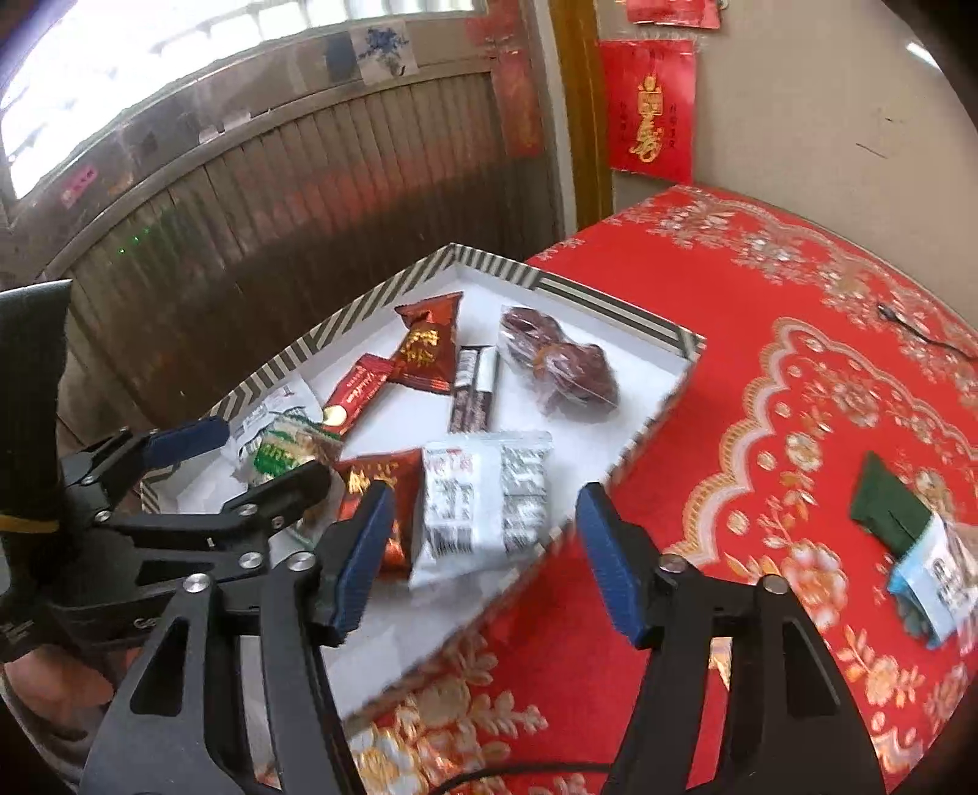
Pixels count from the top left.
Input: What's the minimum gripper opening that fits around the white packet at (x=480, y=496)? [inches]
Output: around 2.2 in
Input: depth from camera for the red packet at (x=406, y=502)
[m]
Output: around 0.170 m
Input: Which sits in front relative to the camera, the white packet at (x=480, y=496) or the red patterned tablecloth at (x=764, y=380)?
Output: the white packet
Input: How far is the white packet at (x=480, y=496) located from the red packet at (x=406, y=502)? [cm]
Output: around 3.8 cm
